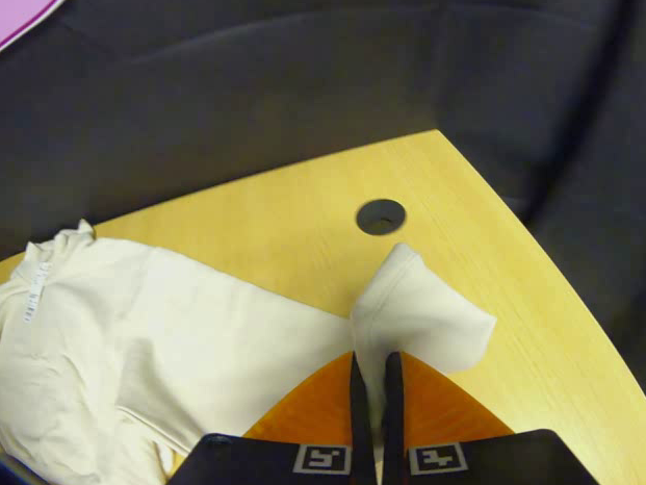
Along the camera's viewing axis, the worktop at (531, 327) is 10.0 inches out.
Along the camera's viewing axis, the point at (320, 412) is 3.9 inches out.
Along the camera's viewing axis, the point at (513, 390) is 8.6 inches out.
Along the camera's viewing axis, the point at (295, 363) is 10.9 inches out.
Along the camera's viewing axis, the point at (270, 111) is 13.6 inches out.
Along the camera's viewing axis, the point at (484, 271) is 12.0 inches out.
